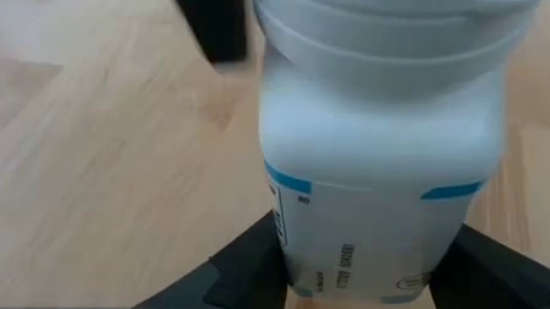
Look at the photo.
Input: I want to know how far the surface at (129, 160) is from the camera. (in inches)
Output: About 6.4 inches from the camera.
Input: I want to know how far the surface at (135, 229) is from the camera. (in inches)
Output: About 5.5 inches from the camera.
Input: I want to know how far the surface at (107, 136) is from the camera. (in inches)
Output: About 6.7 inches from the camera.
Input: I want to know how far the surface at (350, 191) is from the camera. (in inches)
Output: About 2.3 inches from the camera.
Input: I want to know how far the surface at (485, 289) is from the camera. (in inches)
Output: About 2.7 inches from the camera.
